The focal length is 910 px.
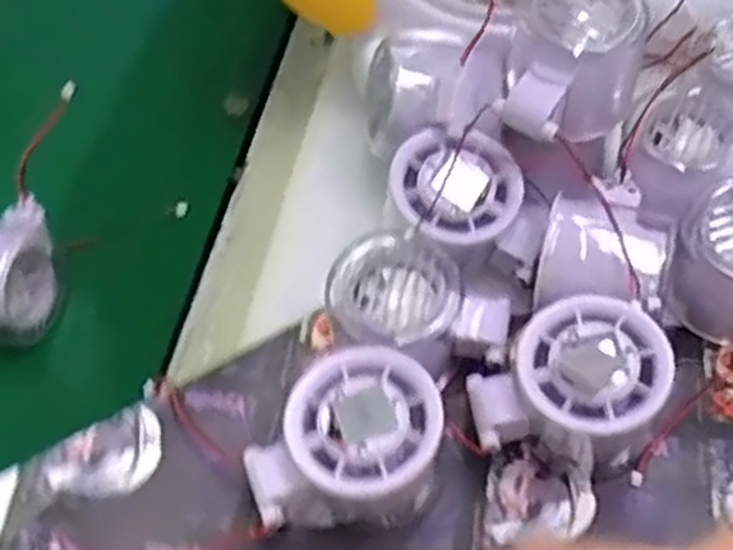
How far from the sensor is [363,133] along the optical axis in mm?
468

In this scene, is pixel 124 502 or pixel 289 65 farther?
pixel 289 65

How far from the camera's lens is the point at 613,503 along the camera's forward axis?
376 millimetres

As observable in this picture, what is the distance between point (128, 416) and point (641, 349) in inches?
8.56

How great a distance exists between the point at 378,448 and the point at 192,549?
9.5 centimetres

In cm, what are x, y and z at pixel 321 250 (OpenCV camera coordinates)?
(-2.2, -1.2, 44.5)

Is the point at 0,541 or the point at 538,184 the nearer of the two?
the point at 0,541

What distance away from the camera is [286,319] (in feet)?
1.423

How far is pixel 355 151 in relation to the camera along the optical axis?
0.464 m

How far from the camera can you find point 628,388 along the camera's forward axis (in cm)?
34.4

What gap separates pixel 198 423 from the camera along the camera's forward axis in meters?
0.398

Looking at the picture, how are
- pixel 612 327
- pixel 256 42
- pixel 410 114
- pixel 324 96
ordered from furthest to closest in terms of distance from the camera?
pixel 256 42 > pixel 324 96 > pixel 410 114 > pixel 612 327

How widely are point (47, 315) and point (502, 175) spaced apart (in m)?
0.230

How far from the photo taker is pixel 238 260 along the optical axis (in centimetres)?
46.4

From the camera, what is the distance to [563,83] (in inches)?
15.00

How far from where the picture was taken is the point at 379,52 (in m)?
0.452

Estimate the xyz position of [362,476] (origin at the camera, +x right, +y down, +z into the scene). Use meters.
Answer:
(-0.002, 0.075, 0.338)

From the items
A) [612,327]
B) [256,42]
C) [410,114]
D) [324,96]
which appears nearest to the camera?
[612,327]

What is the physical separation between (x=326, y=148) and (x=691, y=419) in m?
0.225

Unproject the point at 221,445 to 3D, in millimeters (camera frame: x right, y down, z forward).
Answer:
(-61, 73, 391)

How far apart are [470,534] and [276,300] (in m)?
0.146

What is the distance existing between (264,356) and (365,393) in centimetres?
8.1
